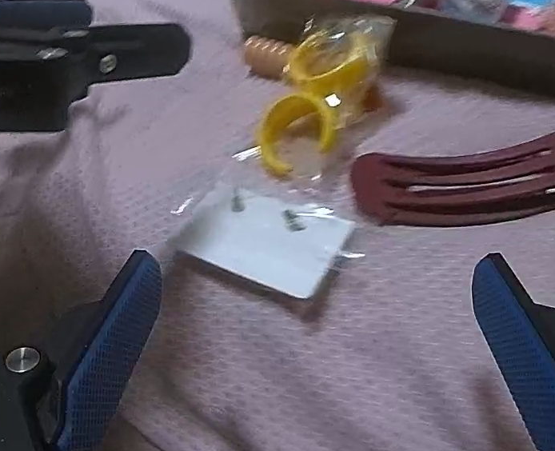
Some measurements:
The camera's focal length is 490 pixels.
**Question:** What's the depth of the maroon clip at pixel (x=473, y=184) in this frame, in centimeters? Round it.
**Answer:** Close to 19 centimeters.

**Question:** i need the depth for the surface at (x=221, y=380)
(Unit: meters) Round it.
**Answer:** I'd say 0.17 meters.

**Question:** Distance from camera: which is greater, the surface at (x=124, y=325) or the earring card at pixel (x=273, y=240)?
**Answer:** The earring card at pixel (x=273, y=240) is the more distant one.

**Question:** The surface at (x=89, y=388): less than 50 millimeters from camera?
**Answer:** no

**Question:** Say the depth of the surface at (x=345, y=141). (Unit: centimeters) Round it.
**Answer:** 22 centimeters or so.

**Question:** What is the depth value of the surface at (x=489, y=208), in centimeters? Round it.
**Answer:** Its depth is about 18 centimeters.

